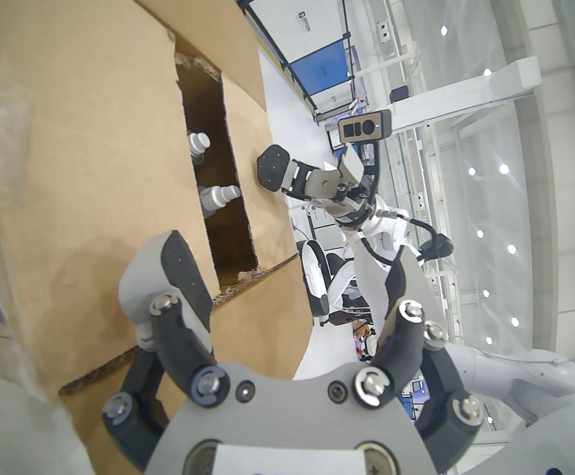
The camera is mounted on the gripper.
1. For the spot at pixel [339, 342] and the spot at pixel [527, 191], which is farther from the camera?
the spot at pixel [527, 191]
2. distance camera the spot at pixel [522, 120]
5.37 metres
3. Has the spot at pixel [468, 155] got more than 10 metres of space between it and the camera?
nope
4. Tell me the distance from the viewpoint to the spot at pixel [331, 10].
2.60 metres
